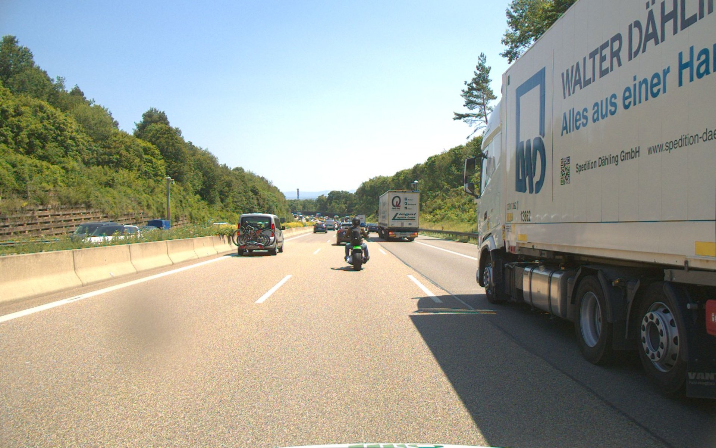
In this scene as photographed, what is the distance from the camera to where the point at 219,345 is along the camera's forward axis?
7289 mm

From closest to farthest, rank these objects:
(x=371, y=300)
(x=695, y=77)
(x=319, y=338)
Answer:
(x=695, y=77)
(x=319, y=338)
(x=371, y=300)

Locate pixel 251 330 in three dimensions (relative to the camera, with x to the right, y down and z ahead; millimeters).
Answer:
(-1545, 1436, 8268)

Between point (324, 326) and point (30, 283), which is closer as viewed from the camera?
point (324, 326)

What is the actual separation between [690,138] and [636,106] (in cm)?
93

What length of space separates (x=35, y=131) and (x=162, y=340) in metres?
67.9

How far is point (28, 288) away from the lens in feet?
37.9

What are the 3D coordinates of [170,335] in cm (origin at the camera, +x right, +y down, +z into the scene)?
(-253, 144, 788)

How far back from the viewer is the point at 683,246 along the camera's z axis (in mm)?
4902

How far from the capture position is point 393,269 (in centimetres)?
1917

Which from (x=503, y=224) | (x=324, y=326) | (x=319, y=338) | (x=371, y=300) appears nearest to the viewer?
(x=319, y=338)

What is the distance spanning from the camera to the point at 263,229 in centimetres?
2604

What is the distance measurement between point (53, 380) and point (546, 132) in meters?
6.54

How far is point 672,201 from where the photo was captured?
5.00m

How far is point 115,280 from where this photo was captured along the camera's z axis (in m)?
15.0

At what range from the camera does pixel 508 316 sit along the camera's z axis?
9731mm

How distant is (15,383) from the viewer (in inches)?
217

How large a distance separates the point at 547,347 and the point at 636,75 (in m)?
3.29

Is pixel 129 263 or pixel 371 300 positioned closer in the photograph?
pixel 371 300

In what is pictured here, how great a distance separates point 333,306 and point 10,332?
4929 mm

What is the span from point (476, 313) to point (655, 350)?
4550 mm

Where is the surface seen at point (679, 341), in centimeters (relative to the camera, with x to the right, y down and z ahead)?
(269, 98, 513)
